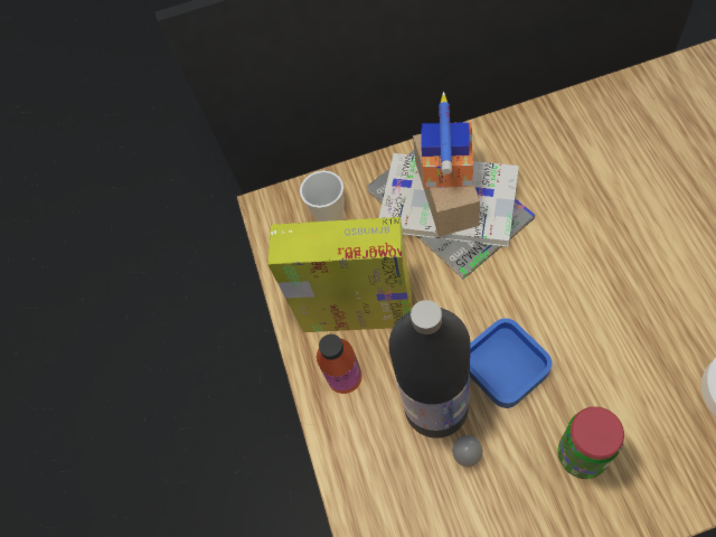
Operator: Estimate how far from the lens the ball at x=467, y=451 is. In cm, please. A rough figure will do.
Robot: It's about 88cm away.
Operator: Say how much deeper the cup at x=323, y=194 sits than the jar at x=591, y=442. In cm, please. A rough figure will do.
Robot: 31cm.
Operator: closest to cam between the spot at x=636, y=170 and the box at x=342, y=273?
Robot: The box at x=342, y=273.
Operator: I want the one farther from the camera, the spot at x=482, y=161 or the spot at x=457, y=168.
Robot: The more distant is the spot at x=482, y=161.
